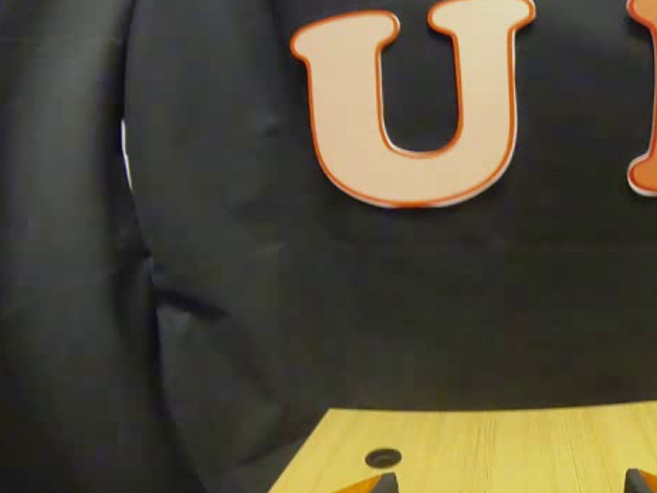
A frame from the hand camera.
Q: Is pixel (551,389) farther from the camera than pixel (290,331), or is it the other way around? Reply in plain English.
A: Pixel (290,331) is deeper.
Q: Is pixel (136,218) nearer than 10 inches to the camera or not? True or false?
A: false
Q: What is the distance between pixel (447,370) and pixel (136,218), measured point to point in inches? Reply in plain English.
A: My estimate is 19.8 inches.
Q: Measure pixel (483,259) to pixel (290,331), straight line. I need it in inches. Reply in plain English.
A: The distance is about 11.7 inches.
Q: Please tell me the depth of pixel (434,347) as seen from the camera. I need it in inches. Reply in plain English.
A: About 22.8 inches from the camera.
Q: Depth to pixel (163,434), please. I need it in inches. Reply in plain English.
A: 20.9 inches or so.
